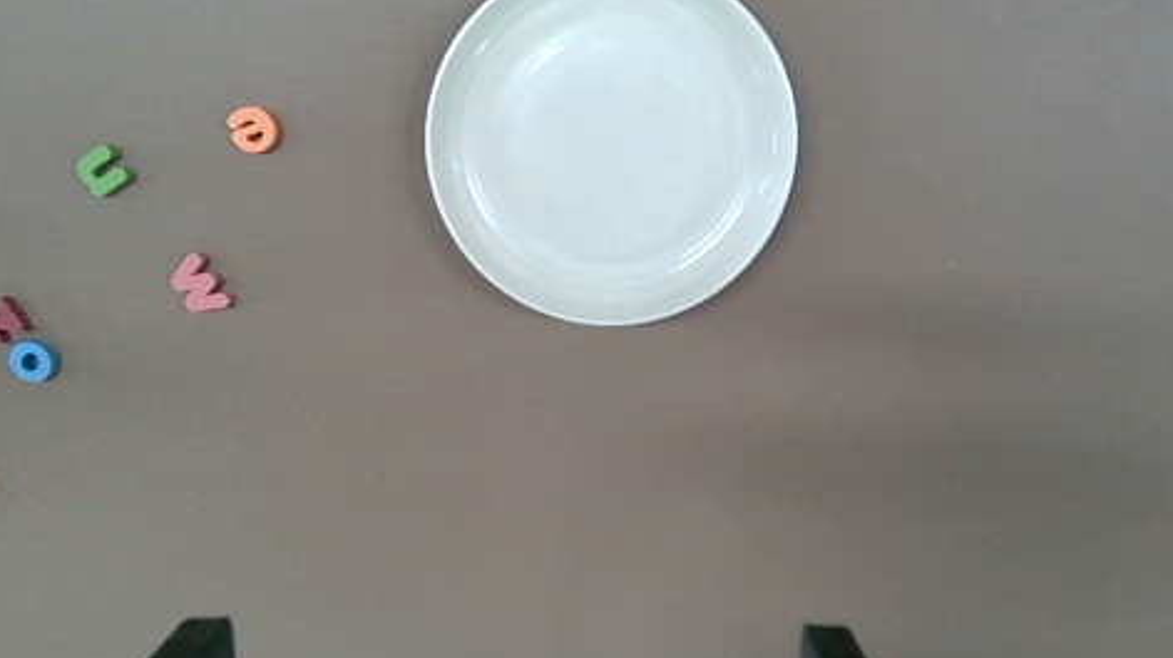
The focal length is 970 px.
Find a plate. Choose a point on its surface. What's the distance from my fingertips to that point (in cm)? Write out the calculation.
Where the fingertips would meet: at (526, 646), depth: about 16.4 cm
Plate: at (610, 132), depth: about 53.2 cm
Ahead = object depth - fingertip depth = 53.2 - 16.4 = 36.8 cm
Right of the fingertips: about 2.2 cm
Down from the fingertips: about -15.0 cm
Distance = sqrt(ahead^2 + right^2 + down^2) = sqrt(36.8^2 + 2.2^2 + (-15.0)^2) = 39.8 cm
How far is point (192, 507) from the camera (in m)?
0.60
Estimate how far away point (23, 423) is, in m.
0.59
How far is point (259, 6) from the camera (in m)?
0.53
